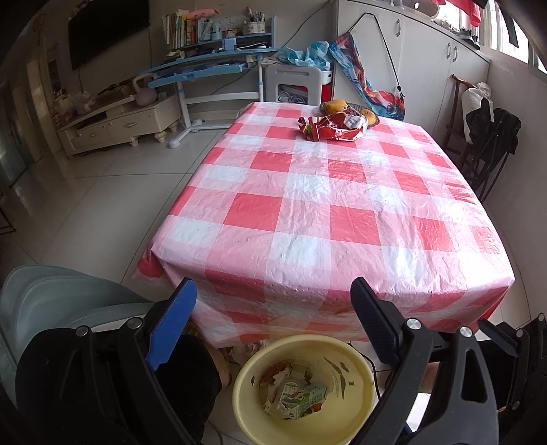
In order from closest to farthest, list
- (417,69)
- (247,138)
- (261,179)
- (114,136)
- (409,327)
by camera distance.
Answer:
(409,327) → (261,179) → (247,138) → (417,69) → (114,136)

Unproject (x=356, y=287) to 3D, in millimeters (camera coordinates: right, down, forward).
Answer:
(45, 34, 103)

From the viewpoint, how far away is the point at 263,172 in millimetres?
289

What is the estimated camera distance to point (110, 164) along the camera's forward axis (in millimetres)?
1231

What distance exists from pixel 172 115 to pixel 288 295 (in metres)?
1.616

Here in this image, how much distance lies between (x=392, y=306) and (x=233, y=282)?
0.472ft

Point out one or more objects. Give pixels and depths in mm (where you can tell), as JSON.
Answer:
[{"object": "yellow trash bin", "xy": [355, 376], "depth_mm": 277}, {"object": "crumpled red snack bag", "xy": [333, 128], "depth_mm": 340}, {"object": "crumpled carton", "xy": [301, 398], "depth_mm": 336}, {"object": "grey chair", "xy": [68, 301]}, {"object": "red-and-white checked table", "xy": [307, 205], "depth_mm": 244}]

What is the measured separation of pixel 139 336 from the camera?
6.2 centimetres

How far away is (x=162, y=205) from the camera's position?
891 mm

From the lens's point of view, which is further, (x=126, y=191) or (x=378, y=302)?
(x=126, y=191)

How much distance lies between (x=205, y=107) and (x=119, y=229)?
46.91 inches

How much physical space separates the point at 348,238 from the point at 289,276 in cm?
7.7

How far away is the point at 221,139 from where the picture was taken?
0.361 metres

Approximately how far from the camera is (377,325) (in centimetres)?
7.5

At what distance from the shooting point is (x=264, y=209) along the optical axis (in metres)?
0.239

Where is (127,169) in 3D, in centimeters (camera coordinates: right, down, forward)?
(-97.4, -35.6, 114.3)

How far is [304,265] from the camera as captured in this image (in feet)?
0.612

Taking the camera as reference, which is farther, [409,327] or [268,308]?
[268,308]
